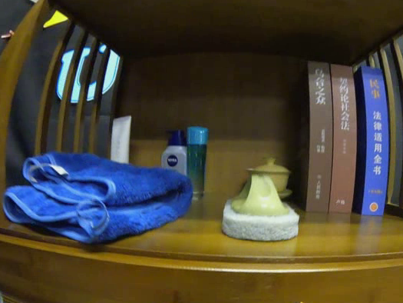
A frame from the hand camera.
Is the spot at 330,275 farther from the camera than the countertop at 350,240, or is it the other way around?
I'd go with the countertop at 350,240.

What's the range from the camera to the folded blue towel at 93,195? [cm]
It's 21.1 centimetres away.

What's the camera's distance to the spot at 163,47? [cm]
51.9 centimetres or so.

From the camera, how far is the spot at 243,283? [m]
0.139 metres or so.

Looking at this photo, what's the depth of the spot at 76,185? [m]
Close to 0.237 metres.

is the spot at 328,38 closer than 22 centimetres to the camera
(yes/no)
no

